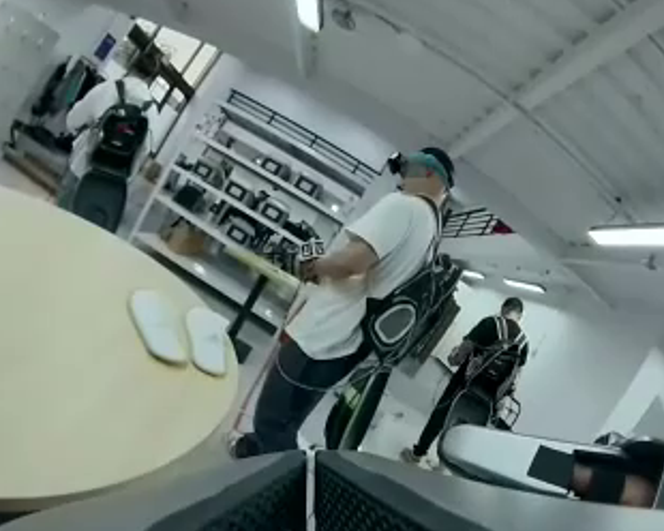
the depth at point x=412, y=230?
~108 centimetres

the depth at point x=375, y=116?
~378 centimetres

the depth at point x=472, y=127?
~304 centimetres

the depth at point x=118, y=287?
~67 centimetres

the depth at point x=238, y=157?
~334 centimetres

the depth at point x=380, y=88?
~343 centimetres

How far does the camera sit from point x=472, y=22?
~186 centimetres

